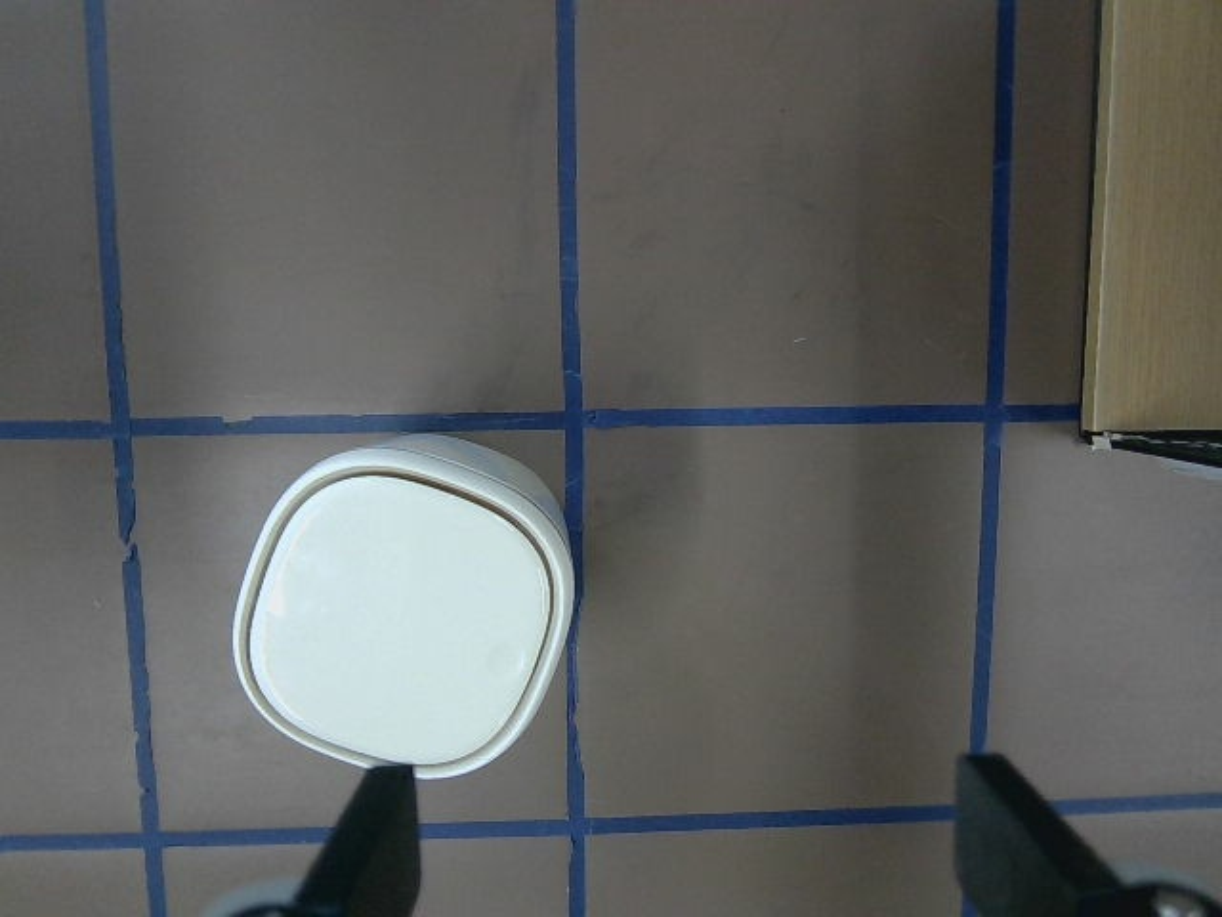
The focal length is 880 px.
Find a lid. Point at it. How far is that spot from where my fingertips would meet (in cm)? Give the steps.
Where the fingertips would meet: pixel (682, 784), depth ≈ 16.0 cm
Lid: pixel (401, 625), depth ≈ 35.7 cm
Ahead = object depth - fingertip depth = 35.7 - 16.0 = 19.7 cm
Right of the fingertips ≈ -10.0 cm
Down from the fingertips ≈ 1.0 cm
Distance = √(ahead² + right² + down²) = √(19.7² + (-10.0)² + 1.0²) = 22.1 cm
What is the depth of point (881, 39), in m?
0.47
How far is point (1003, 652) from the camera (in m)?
0.52
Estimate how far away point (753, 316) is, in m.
0.48
